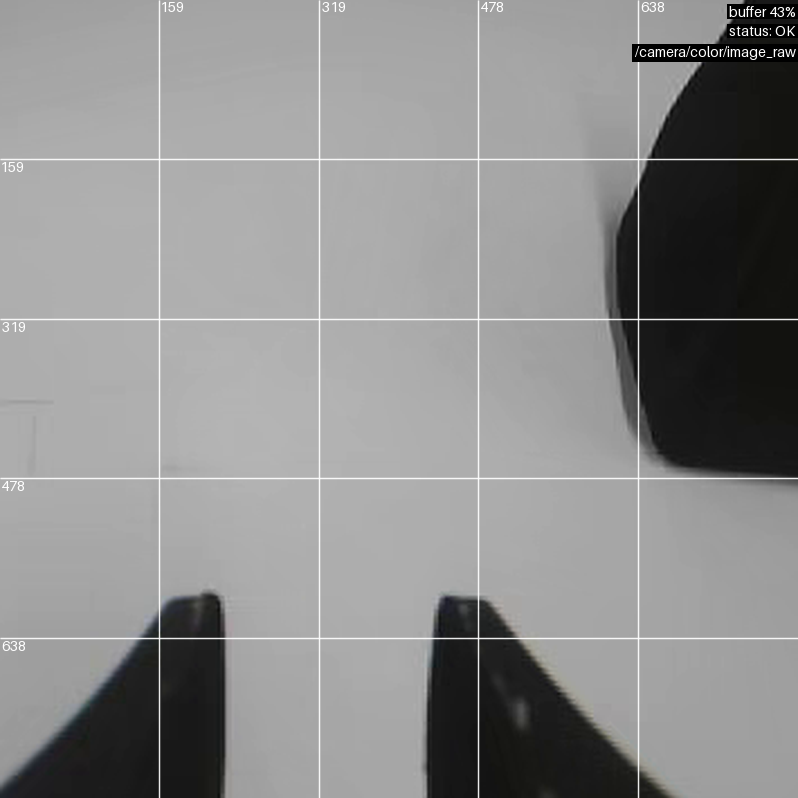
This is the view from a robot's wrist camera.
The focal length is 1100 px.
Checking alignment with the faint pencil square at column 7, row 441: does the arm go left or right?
left
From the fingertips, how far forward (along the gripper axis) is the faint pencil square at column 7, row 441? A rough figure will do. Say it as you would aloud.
twenty-nine centimetres
